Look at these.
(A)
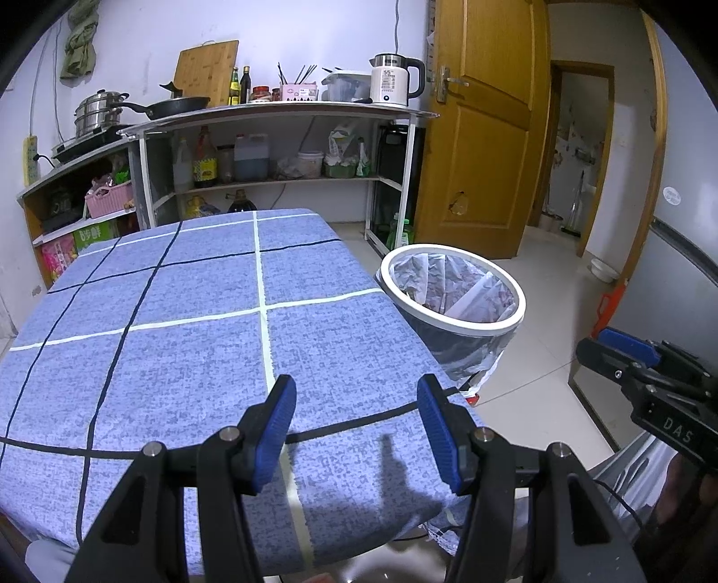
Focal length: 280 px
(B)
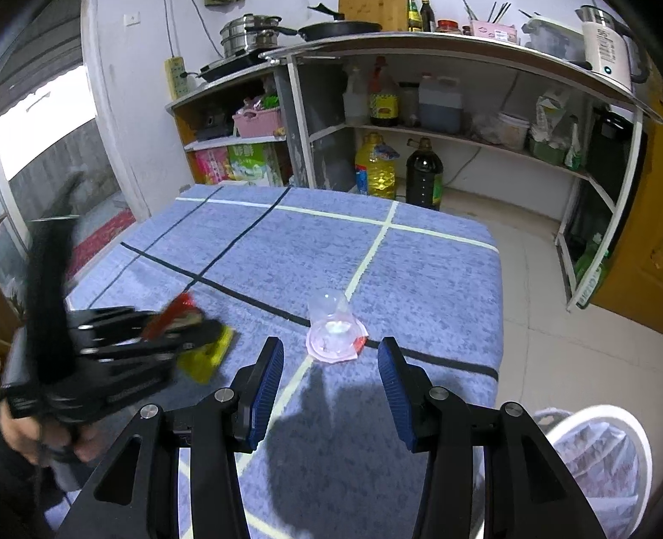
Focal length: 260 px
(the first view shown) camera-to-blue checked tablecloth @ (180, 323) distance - 249 mm.
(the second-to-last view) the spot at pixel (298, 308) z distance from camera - 286 mm.
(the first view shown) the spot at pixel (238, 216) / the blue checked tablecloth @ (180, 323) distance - 348 mm.
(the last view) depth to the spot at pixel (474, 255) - 246 mm.
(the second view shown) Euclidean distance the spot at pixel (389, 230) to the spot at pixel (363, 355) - 158 mm.
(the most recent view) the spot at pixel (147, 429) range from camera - 52 mm.
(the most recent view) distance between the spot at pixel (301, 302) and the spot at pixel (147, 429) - 179 mm.
